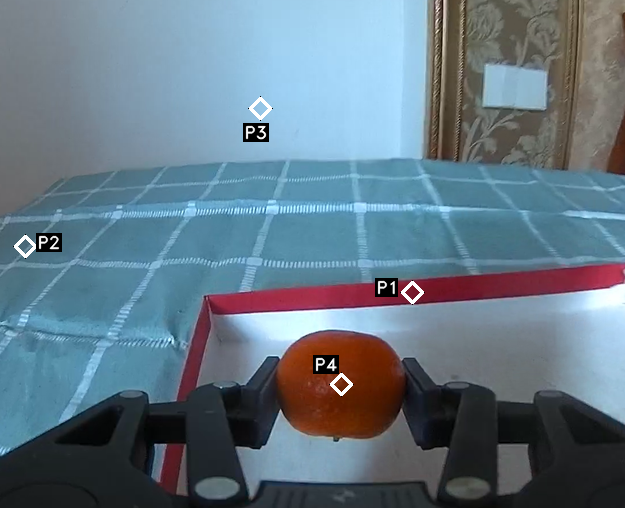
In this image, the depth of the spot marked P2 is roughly 39.3 cm.
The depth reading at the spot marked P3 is 77.1 cm.
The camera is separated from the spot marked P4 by 11.6 cm.
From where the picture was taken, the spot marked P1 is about 25.7 cm away.
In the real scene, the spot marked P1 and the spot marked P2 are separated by 40.3 cm, point to point.
